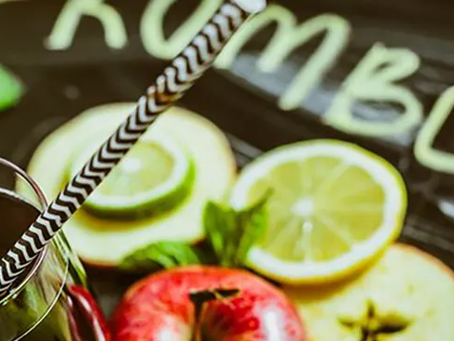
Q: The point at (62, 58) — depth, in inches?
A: About 26.4 inches.
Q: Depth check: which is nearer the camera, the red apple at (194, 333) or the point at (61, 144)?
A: The red apple at (194, 333) is closer.
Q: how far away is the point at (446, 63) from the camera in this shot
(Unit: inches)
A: The camera is 25.3 inches from the point at (446, 63).
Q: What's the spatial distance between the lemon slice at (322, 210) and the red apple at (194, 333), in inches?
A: 3.1 inches
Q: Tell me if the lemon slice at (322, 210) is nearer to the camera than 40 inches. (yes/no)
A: Yes.
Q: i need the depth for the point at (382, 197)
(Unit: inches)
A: The depth is 23.4 inches.
